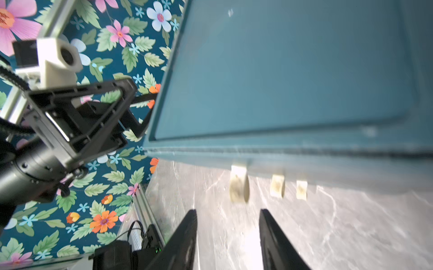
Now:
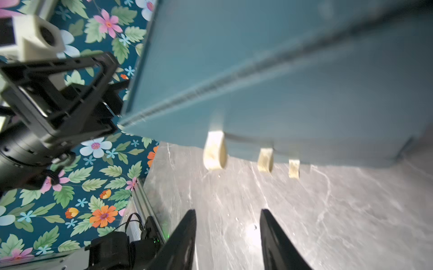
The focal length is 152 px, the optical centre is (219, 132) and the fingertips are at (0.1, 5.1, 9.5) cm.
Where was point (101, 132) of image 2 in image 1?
[114, 148]
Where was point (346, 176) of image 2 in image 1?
[352, 199]
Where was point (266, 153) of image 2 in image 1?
[279, 179]
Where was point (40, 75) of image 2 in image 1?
[65, 100]
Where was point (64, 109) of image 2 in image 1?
[85, 133]
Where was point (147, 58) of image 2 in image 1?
[171, 88]
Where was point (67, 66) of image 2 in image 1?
[89, 91]
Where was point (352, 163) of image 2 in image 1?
[359, 188]
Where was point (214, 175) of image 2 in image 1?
[219, 187]
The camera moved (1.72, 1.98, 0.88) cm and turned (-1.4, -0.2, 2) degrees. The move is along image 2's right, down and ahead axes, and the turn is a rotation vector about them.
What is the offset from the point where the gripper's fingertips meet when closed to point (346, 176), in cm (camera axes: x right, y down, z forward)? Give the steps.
Match in image 1: (352, 199)
Lens distortion: small, but non-square pixels can throw off triangulation
Estimated depth ≈ 19.5 cm
Right of the camera ≈ 16.3 cm
Down from the camera ≈ 5.3 cm
From the fingertips = (right, down, depth) - fingertips = (16.3, 5.3, 19.5) - (0.1, 5.1, 9.5) = (16.2, 0.2, 10.0) cm
Would the fingertips close on that exact spot? no
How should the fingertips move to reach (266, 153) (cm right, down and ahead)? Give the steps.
Match in image 1: (279, 179)
Lens distortion: small, but non-square pixels can throw off triangulation
Estimated depth ≈ 14.4 cm
Right of the camera ≈ 4.5 cm
Down from the camera ≈ 1.8 cm
From the fingertips = (right, down, depth) - fingertips = (4.5, 1.8, 14.4) - (0.1, 5.1, 9.5) = (4.4, -3.3, 4.9) cm
Would the fingertips close on that exact spot? no
